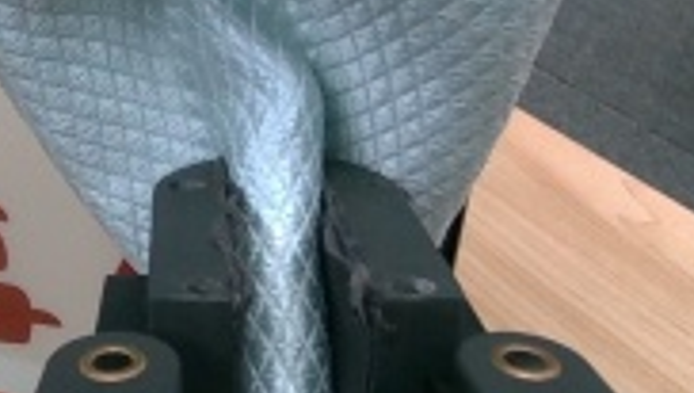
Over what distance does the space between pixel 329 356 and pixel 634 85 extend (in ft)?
4.641

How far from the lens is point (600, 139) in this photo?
4.368 ft

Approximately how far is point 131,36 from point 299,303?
35 mm

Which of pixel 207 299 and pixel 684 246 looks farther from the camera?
pixel 684 246

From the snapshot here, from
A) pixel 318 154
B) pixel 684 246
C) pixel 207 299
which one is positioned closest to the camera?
pixel 207 299

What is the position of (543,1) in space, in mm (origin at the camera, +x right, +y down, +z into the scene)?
(19, -20, 89)

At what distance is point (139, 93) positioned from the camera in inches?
3.69

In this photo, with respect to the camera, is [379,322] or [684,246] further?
[684,246]

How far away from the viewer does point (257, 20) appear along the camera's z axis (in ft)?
0.294

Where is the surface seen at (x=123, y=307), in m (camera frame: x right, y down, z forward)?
(-0.023, 0.011, 0.083)

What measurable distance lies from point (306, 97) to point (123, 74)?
2.1cm

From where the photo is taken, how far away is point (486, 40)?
9.1cm

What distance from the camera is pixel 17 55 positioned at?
89mm

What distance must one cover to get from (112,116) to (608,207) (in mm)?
364

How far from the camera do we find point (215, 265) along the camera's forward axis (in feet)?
0.257

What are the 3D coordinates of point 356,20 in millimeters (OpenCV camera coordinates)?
(1, -19, 89)

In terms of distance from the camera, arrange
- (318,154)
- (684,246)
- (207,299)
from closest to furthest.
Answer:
1. (207,299)
2. (318,154)
3. (684,246)

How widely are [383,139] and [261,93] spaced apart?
0.60 inches

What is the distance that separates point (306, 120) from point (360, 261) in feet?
0.066

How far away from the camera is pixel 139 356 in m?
0.069

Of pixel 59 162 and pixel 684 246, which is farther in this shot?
pixel 684 246

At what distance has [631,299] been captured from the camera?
39.3 cm

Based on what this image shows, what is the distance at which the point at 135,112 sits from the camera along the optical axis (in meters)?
0.095
